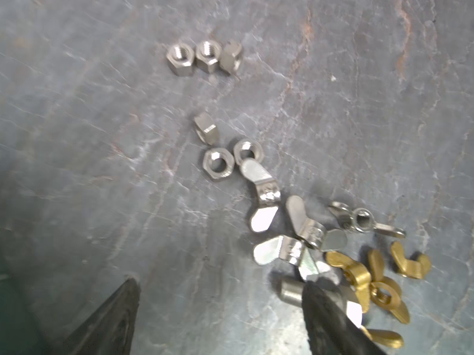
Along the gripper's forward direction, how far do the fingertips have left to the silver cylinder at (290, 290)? roughly 2.5 cm
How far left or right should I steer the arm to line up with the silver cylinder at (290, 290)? 4.9 cm to the right
